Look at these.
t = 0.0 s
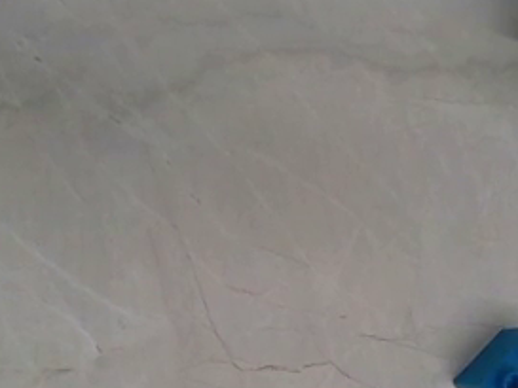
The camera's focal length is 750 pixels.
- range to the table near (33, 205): 249 mm.
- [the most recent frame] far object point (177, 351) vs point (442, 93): Point (442, 93).
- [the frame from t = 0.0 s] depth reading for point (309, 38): 293 mm.
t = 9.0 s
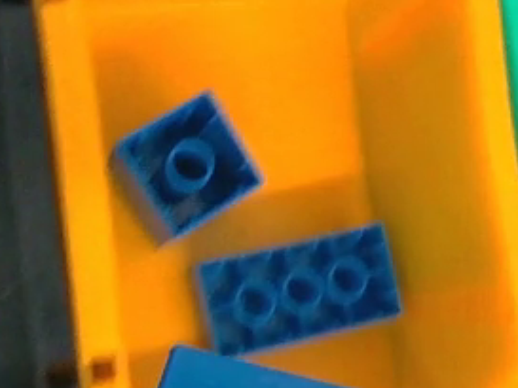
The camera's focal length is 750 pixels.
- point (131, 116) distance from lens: 252 mm.
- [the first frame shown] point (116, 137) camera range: 262 mm.
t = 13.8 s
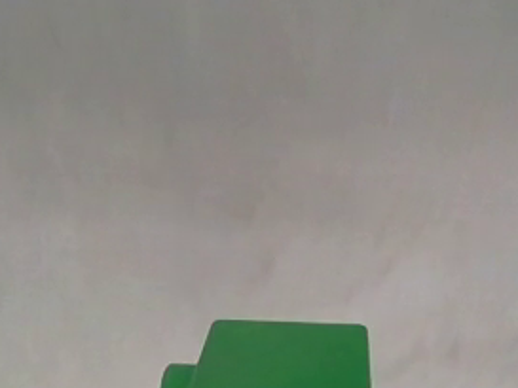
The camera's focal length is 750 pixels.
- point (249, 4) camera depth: 222 mm.
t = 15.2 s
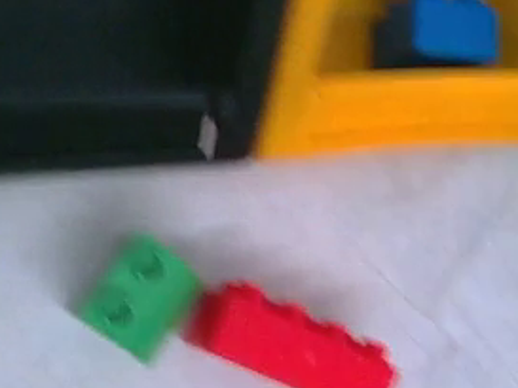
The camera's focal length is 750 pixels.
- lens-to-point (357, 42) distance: 277 mm.
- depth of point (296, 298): 264 mm.
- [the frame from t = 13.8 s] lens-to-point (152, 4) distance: 222 mm.
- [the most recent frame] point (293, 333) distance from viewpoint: 229 mm.
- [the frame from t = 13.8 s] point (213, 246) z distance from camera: 221 mm.
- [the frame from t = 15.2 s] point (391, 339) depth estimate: 275 mm.
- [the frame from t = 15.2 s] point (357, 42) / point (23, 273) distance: 143 mm.
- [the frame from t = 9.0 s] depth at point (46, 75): 173 mm.
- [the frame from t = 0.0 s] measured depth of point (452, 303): 285 mm.
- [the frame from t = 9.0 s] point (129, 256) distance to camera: 245 mm.
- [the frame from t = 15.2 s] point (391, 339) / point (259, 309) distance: 73 mm.
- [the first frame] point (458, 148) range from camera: 301 mm.
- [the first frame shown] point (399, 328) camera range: 276 mm.
